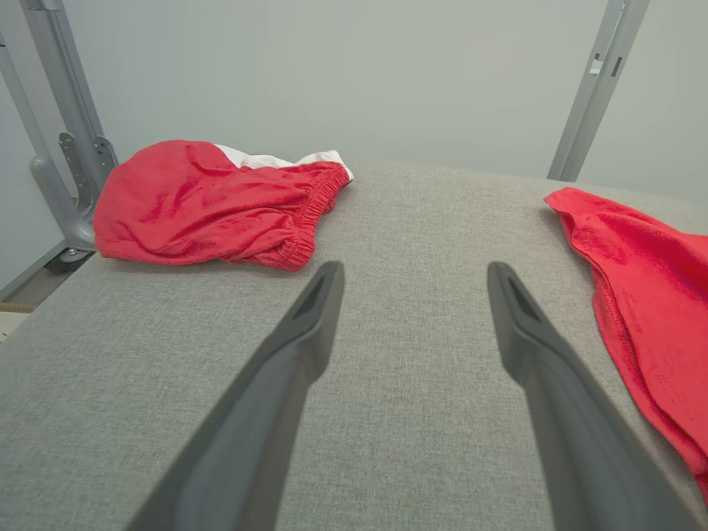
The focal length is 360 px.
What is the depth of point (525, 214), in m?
0.380
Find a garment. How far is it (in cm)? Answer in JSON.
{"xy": [258, 212], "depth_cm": 28.3}
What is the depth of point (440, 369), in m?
0.222
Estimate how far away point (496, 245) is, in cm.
32.5
